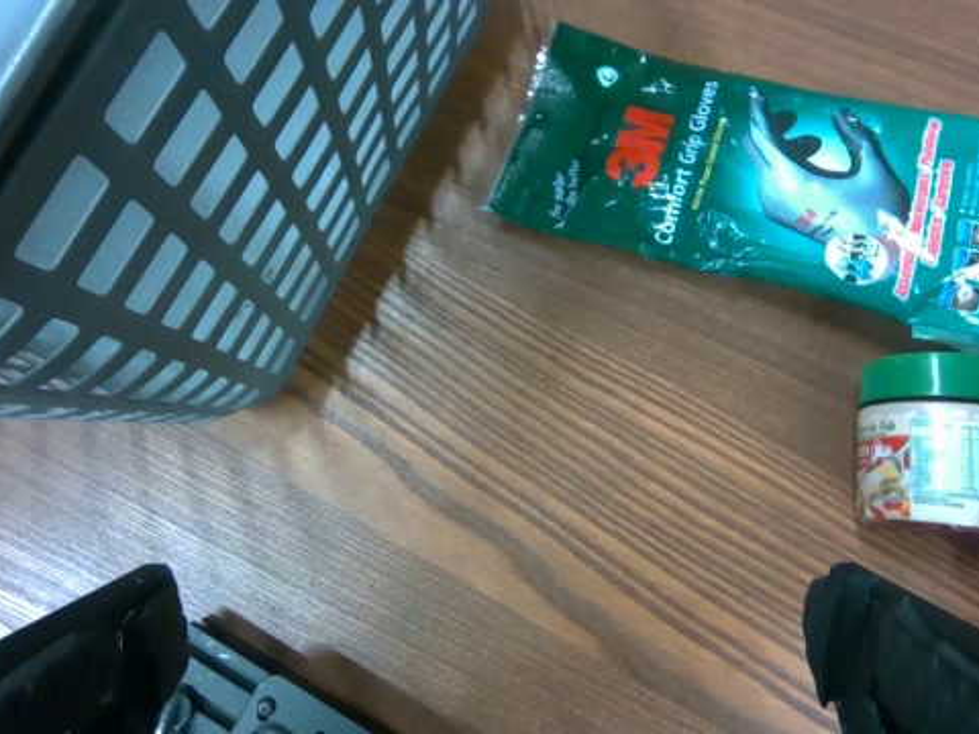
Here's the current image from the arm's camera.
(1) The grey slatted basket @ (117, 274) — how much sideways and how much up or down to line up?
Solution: left by 107 millimeters, up by 16 millimeters
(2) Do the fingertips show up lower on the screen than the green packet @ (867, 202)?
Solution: yep
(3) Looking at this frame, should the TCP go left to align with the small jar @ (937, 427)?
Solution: nope
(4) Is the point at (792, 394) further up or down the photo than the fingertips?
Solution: up
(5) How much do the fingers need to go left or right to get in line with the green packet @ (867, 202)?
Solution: right by 202 millimeters
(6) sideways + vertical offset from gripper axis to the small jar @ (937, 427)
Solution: right by 205 millimeters, down by 89 millimeters
